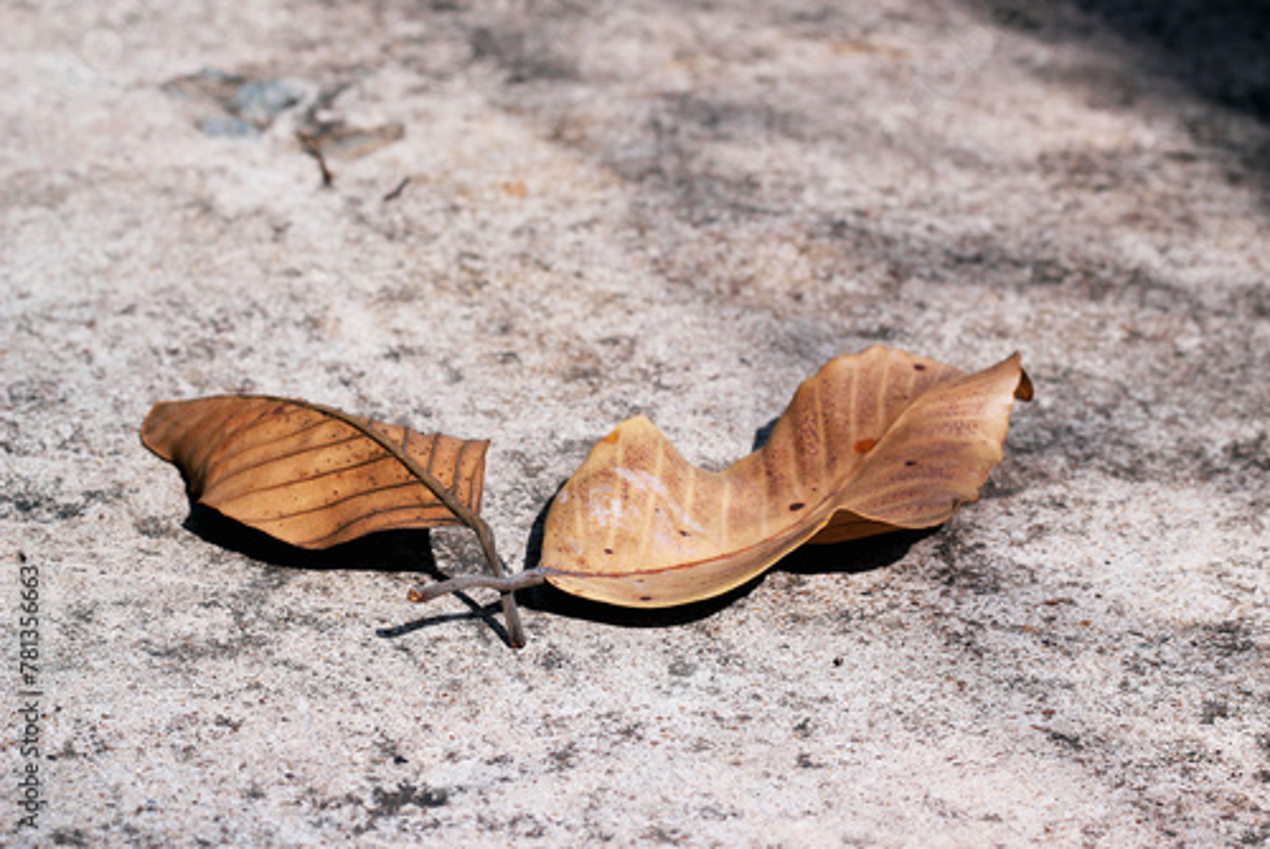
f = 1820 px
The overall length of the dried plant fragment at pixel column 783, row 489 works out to 15 centimetres.
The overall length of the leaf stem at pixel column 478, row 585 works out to 3 centimetres.
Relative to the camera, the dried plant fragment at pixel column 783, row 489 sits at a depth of 42 centimetres.
